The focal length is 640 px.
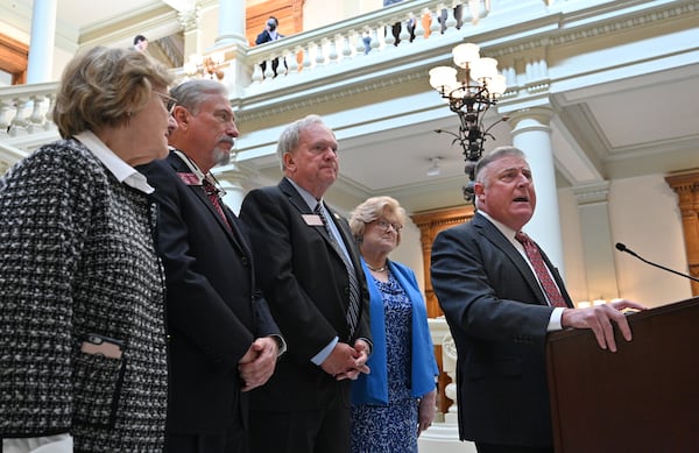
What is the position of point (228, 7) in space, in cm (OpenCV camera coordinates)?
(-169, -308, 895)

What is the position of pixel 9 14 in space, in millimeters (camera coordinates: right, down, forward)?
(-6899, -4307, 12945)

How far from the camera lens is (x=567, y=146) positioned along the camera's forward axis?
7758mm

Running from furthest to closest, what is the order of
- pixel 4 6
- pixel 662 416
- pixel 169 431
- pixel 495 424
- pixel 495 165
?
pixel 4 6
pixel 495 165
pixel 495 424
pixel 169 431
pixel 662 416

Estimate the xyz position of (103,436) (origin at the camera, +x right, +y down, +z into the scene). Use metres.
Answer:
(-0.46, 0.39, 1.18)

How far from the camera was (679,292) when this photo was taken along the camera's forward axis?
8.27 metres

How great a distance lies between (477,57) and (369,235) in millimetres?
3049

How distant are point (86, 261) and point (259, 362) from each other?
24.9 inches

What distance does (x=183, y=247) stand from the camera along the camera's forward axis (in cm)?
168

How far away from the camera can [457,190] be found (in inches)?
397

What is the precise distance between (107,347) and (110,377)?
0.19ft

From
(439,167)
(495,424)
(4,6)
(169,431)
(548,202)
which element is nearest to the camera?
(169,431)

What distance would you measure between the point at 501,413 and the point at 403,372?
2.89 ft

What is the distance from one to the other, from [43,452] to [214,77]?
7.78 m

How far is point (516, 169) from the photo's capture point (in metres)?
2.21

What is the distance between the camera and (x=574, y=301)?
8.73m

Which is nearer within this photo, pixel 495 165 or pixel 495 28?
pixel 495 165

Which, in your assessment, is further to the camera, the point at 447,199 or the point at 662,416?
the point at 447,199

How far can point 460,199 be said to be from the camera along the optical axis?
32.9ft

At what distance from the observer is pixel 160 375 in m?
1.32

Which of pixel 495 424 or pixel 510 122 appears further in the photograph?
pixel 510 122

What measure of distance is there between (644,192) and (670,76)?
304 cm

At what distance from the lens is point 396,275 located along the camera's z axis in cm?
296
